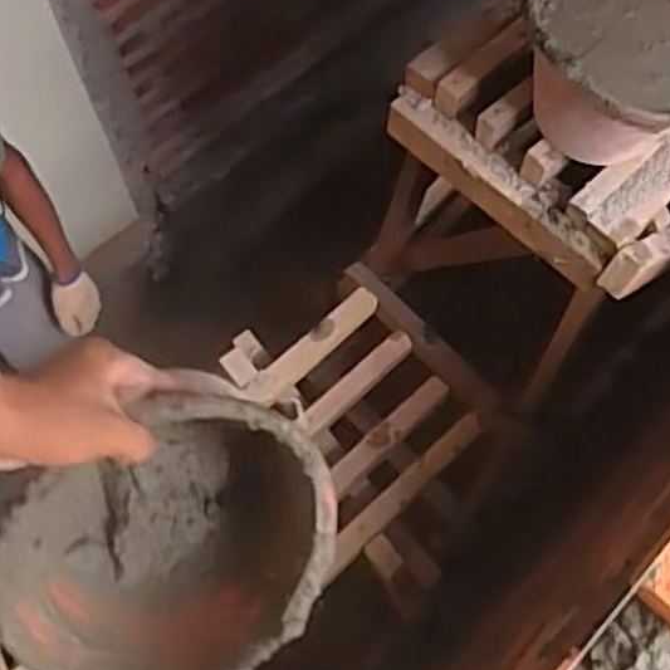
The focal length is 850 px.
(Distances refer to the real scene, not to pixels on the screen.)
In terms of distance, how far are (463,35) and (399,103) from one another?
14.1cm

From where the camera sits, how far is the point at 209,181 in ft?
8.362

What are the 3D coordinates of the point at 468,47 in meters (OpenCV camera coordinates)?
(0.188, -0.405, 1.169)

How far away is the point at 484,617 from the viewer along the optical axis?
198.0cm

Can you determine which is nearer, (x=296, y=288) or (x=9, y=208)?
(x=9, y=208)

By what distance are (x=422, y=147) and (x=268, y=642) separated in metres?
0.724

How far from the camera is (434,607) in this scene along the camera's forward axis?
79.99 inches

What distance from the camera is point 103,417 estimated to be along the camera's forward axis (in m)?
0.535

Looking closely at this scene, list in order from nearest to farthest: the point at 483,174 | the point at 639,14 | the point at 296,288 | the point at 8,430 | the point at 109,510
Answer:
1. the point at 8,430
2. the point at 109,510
3. the point at 639,14
4. the point at 483,174
5. the point at 296,288

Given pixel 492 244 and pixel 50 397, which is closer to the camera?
pixel 50 397

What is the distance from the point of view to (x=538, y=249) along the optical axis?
1.119 m

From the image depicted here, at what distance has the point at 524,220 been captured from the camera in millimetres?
1107

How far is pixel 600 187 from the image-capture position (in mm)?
1040

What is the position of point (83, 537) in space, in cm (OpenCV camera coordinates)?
(-20.7, 16.6, 73.6)

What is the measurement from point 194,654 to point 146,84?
5.427ft

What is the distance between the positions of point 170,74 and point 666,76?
1443 mm

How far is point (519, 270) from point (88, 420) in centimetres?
197.8

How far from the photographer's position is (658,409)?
2.093 metres

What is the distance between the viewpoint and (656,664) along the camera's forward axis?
29.55 inches

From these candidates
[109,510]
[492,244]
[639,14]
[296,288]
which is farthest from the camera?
[296,288]

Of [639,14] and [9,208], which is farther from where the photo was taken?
[9,208]

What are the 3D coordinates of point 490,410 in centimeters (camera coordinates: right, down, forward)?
(29.1, 13.7, 157.1)

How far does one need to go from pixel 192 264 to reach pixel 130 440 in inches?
83.26
